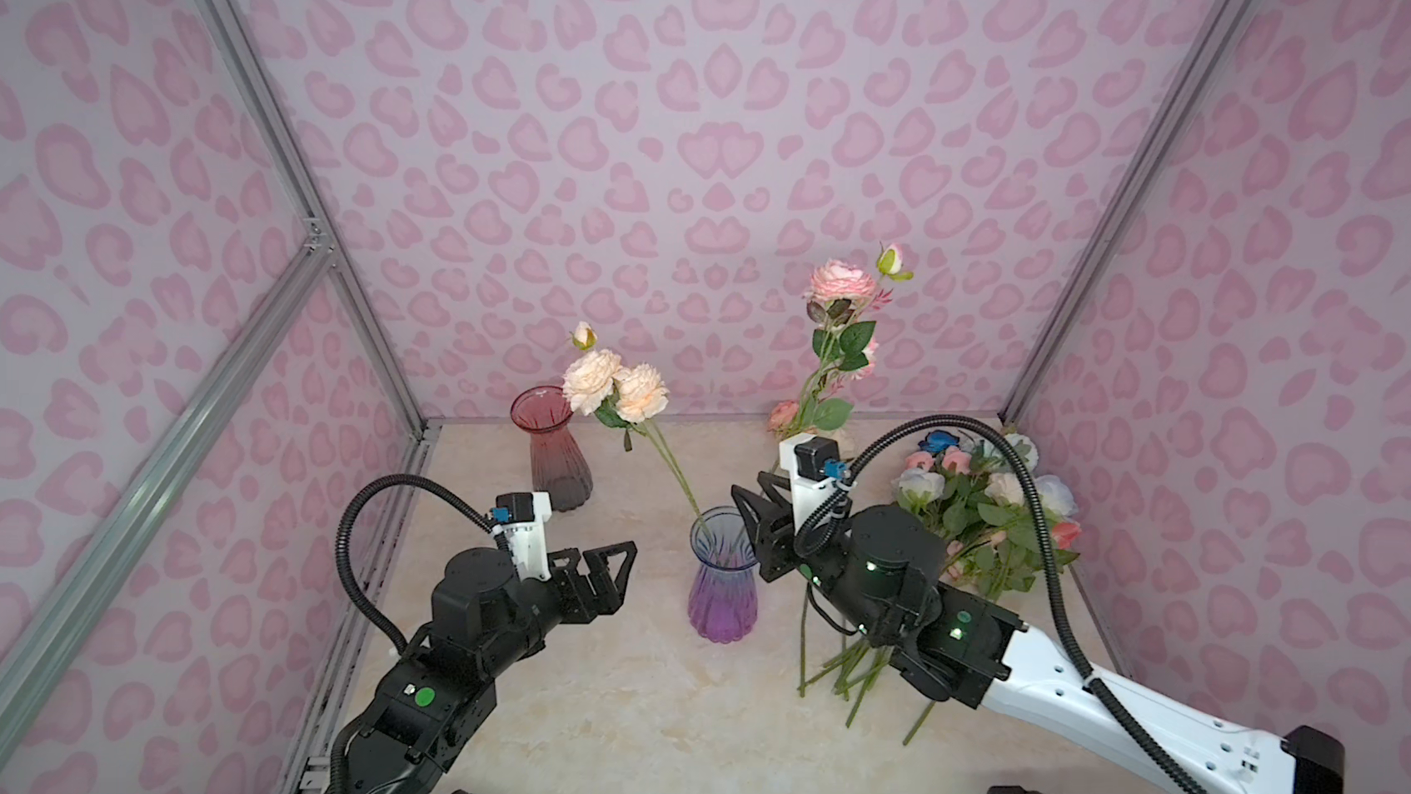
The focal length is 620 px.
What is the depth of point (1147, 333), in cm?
92.4
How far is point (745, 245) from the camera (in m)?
0.996
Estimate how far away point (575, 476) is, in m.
1.043
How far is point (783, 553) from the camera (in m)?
0.587
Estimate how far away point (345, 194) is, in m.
0.923
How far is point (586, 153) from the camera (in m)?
0.891
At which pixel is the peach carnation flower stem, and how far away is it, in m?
(625, 398), 0.705 m
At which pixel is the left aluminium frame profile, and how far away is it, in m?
(323, 257), 0.907 m
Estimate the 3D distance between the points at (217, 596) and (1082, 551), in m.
1.276
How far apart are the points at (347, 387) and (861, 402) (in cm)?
95.0
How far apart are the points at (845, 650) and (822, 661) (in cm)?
3.9
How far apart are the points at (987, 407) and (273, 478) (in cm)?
126.0
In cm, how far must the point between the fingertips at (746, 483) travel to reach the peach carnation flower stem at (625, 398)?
16.9
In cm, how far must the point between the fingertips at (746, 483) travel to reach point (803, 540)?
13.9
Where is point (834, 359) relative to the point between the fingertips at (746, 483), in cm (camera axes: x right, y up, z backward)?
10.5, 14.2, -4.7
